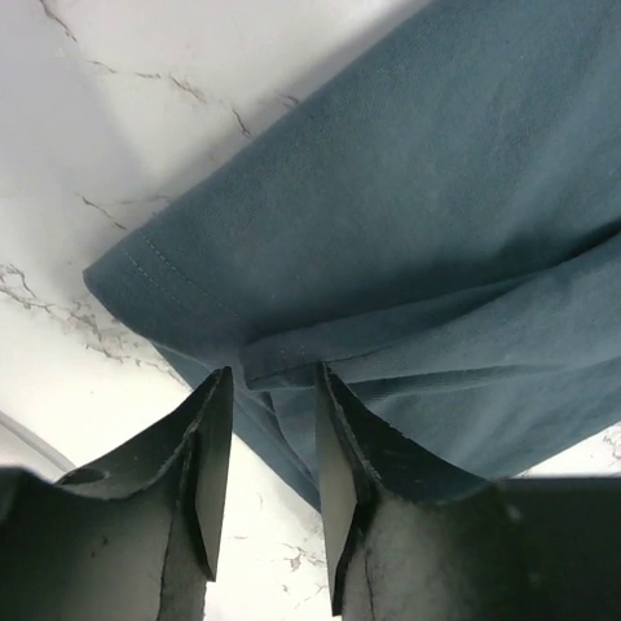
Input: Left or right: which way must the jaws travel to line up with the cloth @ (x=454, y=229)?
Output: right
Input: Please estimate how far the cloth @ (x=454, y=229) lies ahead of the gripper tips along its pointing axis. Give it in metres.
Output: 0.039 m
